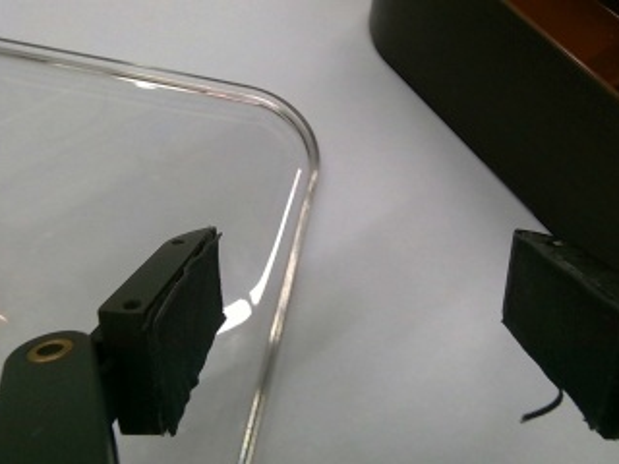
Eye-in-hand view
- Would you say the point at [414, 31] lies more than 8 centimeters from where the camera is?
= yes
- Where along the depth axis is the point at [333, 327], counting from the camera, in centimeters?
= 15.6
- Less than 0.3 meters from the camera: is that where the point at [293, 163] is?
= yes
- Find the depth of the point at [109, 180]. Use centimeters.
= 18.0
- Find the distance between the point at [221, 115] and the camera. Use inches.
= 7.7
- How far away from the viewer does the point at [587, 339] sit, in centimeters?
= 7.0
